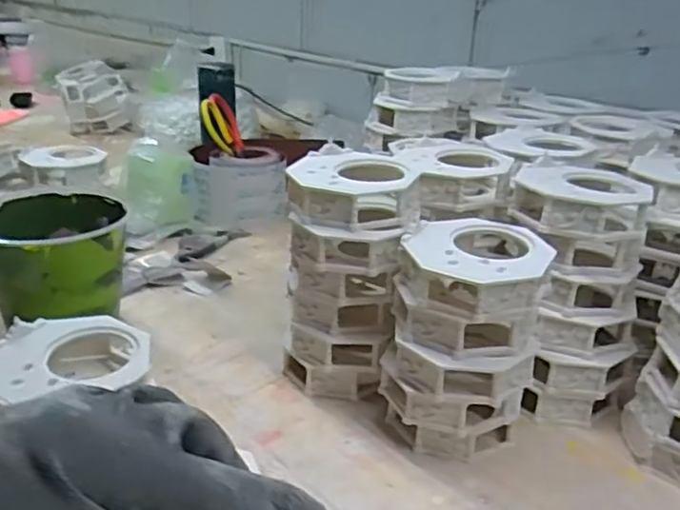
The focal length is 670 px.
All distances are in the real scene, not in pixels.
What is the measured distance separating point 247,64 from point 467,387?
1893 millimetres

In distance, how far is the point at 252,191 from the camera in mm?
1053

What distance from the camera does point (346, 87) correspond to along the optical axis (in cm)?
184.1

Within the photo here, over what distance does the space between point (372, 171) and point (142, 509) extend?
0.456 m

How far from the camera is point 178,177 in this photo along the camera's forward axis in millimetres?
1001

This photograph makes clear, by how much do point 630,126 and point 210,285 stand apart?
1.851ft

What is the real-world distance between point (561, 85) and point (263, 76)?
3.487 feet

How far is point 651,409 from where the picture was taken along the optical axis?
1.890 feet

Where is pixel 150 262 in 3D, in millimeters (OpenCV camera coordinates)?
(-260, 10, 912)

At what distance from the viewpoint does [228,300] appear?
2.735 feet

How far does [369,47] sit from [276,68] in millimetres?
394

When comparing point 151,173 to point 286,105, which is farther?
point 286,105

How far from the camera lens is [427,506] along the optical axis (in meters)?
0.529

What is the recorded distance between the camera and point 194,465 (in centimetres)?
24.3

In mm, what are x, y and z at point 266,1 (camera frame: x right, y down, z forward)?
(-232, -797, 2090)

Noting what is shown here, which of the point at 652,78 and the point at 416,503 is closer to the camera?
the point at 416,503

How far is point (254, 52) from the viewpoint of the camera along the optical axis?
2.182m

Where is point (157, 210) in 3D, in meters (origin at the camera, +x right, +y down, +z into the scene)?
(-0.269, -0.065, 0.981)

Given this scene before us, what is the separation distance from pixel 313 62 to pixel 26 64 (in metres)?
0.952

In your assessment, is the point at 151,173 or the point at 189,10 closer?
the point at 151,173

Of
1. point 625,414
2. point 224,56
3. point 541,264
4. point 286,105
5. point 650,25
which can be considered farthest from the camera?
point 224,56

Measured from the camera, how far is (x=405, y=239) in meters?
0.563

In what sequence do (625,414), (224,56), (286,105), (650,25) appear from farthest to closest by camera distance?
(224,56) → (286,105) → (650,25) → (625,414)
